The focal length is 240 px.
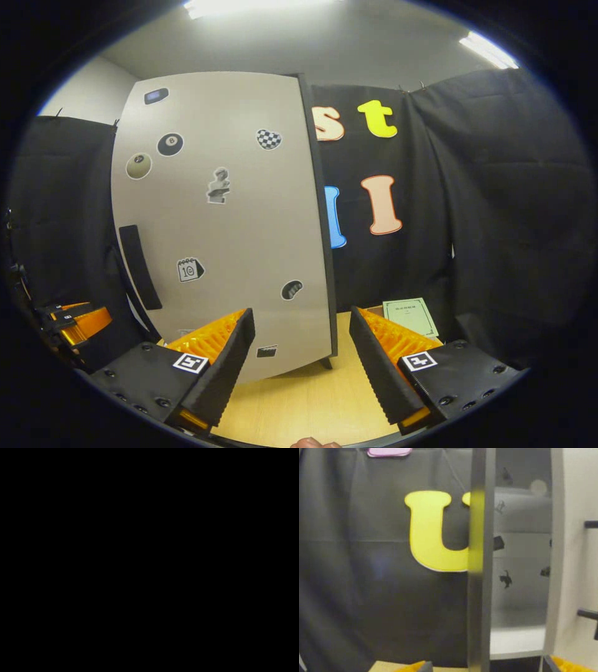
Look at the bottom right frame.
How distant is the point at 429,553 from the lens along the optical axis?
2.865 feet

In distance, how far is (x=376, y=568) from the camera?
2.888 ft

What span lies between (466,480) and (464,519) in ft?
0.58

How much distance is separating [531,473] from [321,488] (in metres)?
0.81

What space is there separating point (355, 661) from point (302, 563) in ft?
1.69

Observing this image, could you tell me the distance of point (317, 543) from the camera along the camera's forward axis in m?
0.85

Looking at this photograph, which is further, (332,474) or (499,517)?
(332,474)

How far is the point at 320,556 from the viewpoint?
851 mm

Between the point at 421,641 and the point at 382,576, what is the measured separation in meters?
0.34

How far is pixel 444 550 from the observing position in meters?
0.87

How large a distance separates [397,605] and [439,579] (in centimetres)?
20.6

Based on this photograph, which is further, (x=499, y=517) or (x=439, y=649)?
(x=439, y=649)

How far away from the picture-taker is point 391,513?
0.87 m

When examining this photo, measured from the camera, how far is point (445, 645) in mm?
941

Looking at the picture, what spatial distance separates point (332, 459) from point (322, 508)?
236 millimetres

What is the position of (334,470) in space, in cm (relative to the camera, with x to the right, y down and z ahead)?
(-48.6, -39.7, 83.8)

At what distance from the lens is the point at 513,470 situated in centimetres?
69.5

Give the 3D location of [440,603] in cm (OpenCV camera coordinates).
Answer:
(-3.5, 19.4, 91.3)

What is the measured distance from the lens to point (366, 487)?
2.812 feet

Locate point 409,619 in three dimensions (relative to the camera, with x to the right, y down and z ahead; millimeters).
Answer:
(-162, 268, 915)
